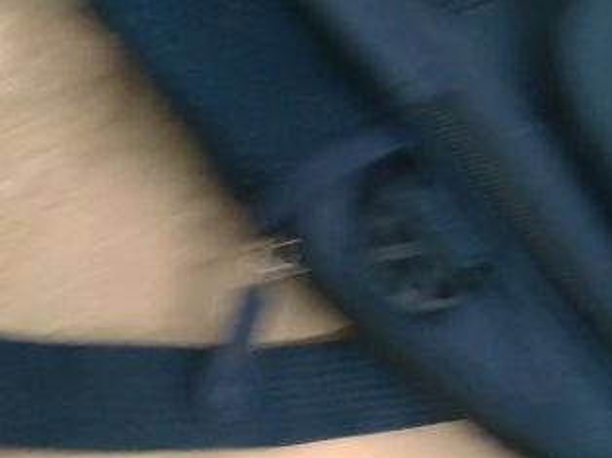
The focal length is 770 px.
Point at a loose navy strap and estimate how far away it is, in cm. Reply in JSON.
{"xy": [38, 384], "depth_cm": 16.5}
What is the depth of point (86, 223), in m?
0.18
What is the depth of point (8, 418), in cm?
16.2
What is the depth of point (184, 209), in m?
0.19
